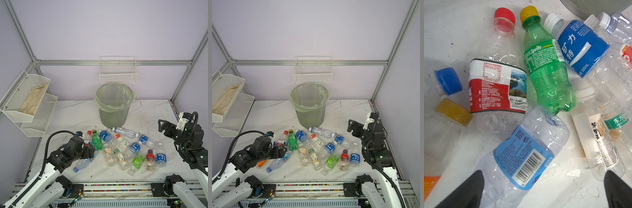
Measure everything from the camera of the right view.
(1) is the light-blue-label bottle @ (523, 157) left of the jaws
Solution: Yes
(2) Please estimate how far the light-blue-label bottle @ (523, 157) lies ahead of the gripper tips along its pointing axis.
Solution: Approximately 4cm
